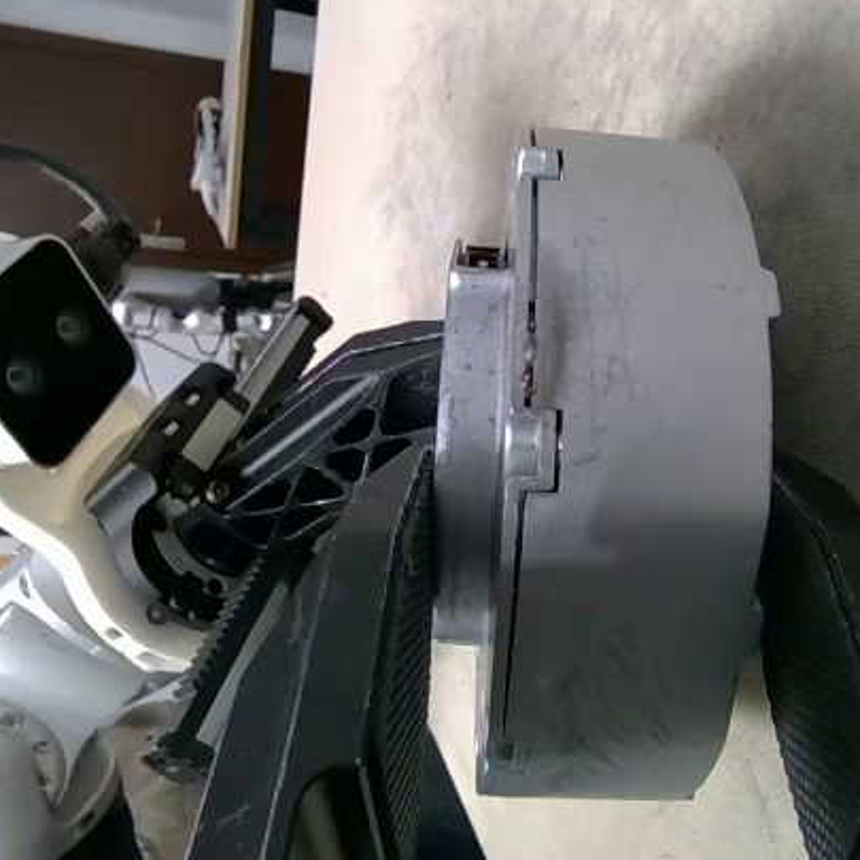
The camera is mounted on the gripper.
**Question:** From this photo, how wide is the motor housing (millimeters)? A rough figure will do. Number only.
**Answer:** 32

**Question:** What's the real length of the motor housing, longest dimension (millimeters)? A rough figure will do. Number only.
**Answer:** 72

